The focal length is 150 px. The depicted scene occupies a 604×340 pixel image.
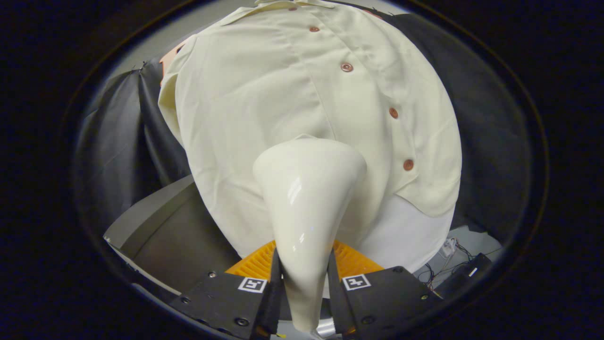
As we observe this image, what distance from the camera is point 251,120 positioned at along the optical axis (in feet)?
0.47

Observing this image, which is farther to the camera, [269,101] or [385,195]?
[385,195]

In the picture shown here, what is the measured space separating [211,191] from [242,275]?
0.434 ft

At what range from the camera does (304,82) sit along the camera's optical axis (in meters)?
0.13

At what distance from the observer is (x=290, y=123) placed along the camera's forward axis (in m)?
0.15

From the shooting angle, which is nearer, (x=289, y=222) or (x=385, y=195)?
(x=289, y=222)

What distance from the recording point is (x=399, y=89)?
13.5cm

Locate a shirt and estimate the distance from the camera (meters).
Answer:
[283,94], 0.135 meters

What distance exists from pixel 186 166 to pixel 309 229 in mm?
681

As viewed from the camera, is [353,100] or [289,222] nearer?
[289,222]

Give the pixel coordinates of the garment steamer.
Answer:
(306,198)

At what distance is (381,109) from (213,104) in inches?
7.38

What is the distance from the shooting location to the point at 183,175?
536mm

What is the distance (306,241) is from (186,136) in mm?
191

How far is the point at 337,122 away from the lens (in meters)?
0.15

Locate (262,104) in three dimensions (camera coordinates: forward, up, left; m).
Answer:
(0.137, 0.083, 0.043)

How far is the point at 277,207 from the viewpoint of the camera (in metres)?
0.12

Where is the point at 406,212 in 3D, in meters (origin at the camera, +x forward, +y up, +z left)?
(0.192, -0.063, -0.151)

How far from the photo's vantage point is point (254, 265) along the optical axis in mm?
87
